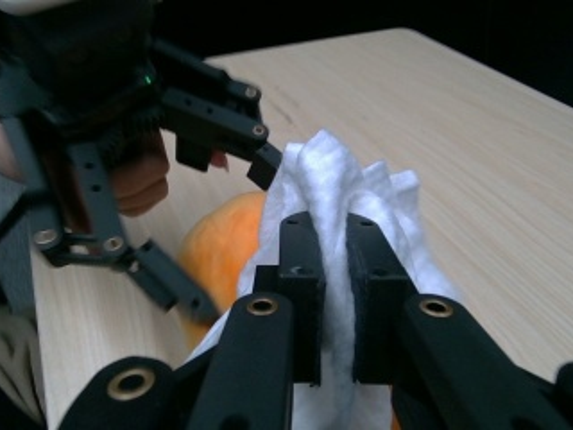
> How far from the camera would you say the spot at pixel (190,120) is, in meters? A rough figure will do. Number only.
0.18
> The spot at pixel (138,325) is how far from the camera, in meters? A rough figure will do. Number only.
0.24
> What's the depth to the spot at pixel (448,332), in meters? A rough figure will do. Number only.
0.06
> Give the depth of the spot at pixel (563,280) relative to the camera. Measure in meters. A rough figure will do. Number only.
0.28
